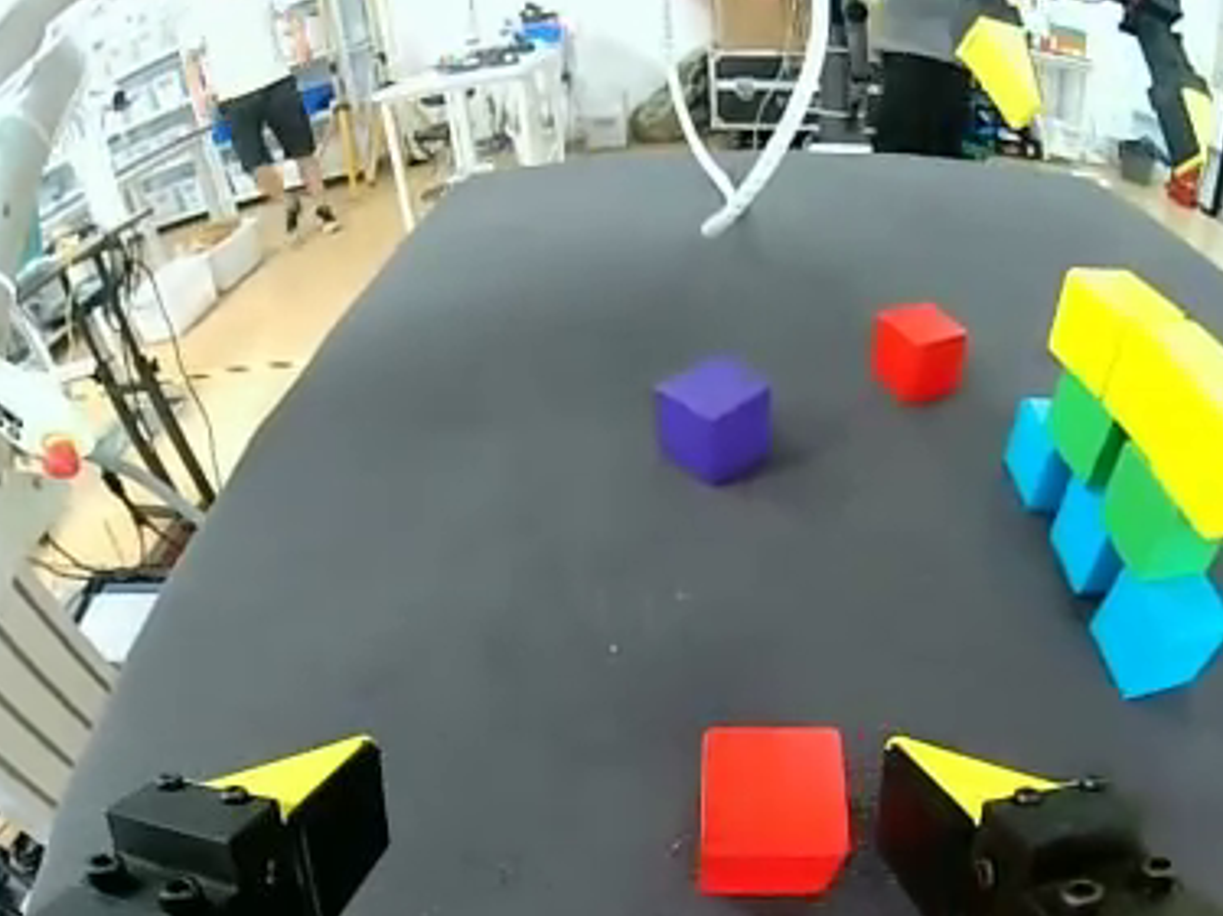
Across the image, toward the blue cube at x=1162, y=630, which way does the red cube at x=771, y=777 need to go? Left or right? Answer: Right.
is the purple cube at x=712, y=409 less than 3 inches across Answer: Yes.
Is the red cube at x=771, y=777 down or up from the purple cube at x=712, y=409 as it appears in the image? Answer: Down.
